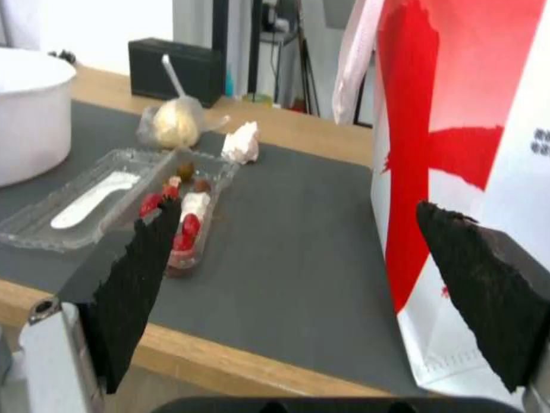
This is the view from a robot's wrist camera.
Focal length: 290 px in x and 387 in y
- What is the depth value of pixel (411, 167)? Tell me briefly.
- 238 mm.
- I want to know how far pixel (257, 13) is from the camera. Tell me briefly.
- The camera is 1428 mm from pixel (257, 13).
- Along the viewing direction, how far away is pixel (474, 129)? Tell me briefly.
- 186 mm or so.
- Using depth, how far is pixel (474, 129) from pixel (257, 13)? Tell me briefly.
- The distance is about 1433 mm.
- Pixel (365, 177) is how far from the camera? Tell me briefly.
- Close to 556 mm.
